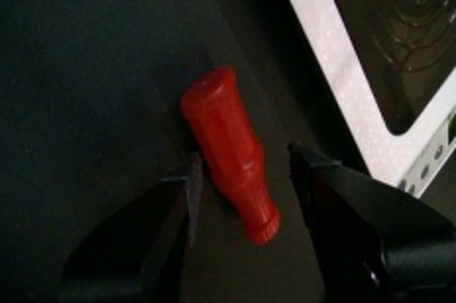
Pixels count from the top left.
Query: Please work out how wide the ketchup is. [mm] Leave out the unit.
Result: 26
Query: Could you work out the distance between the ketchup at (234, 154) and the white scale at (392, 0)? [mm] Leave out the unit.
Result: 99
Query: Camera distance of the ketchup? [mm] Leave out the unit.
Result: 142
